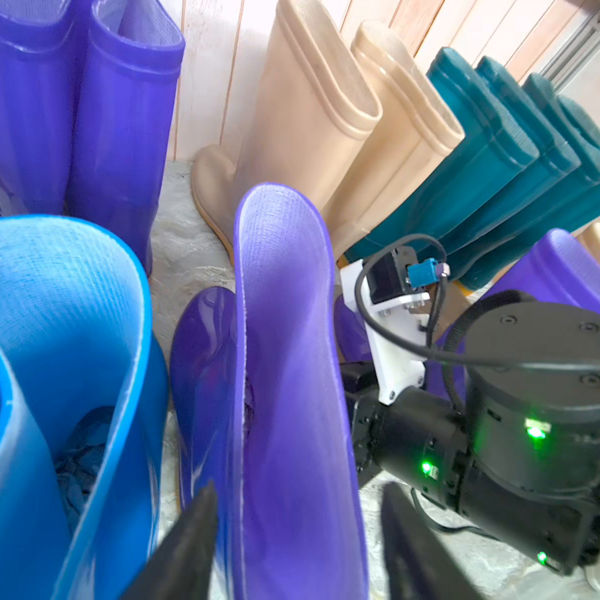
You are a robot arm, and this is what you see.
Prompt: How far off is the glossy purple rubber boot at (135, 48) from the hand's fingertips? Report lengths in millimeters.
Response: 213

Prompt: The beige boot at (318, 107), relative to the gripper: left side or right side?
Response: right

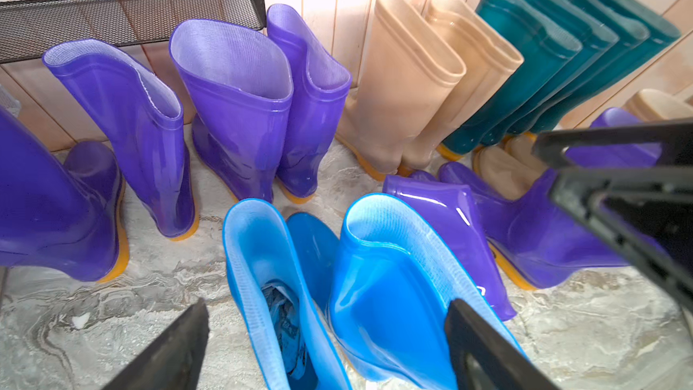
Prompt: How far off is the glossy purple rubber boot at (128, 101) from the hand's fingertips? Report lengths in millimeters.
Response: 318

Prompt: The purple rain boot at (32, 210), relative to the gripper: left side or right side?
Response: left

